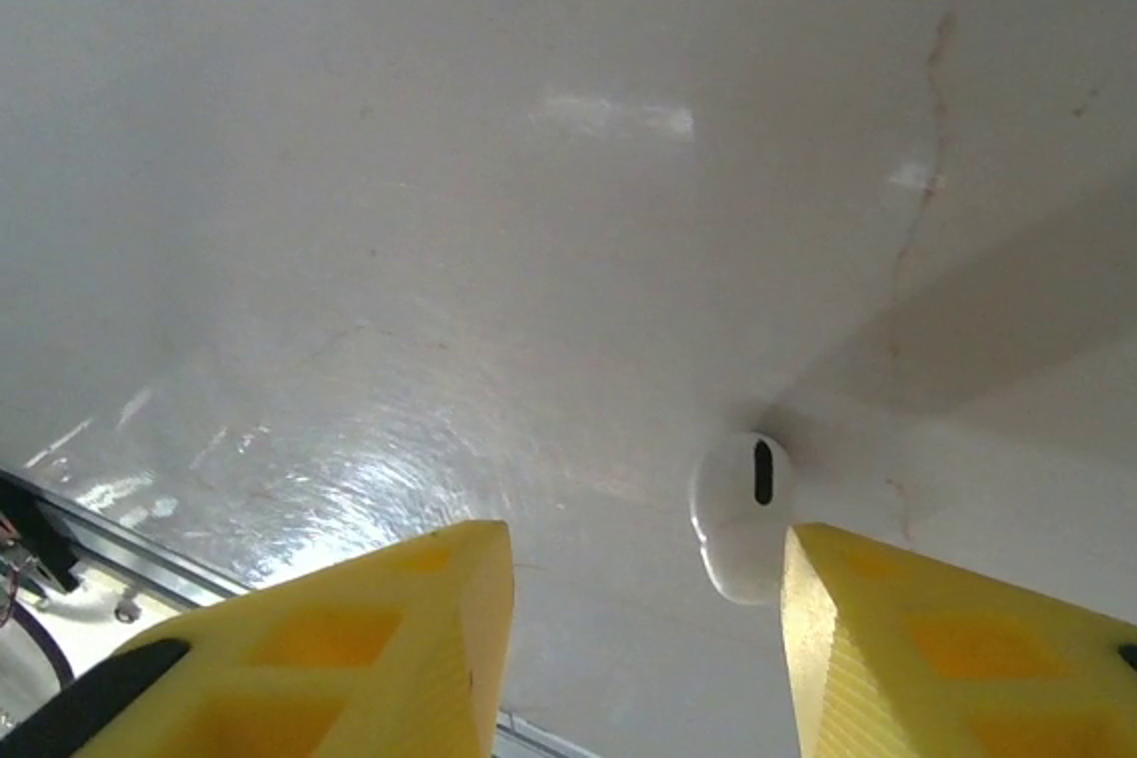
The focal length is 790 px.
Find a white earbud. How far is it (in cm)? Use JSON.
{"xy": [741, 489], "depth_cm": 11.2}
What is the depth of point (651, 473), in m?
0.131
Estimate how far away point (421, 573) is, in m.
0.076
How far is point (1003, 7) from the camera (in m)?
0.070
